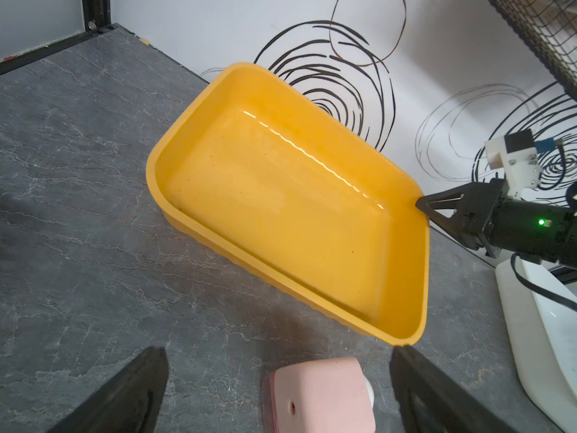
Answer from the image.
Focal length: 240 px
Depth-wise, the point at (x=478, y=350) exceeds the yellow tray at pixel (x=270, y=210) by 12.0 centimeters.
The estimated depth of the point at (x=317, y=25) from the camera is 41.4 centimeters.
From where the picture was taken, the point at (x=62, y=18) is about 37.1 centimeters away.
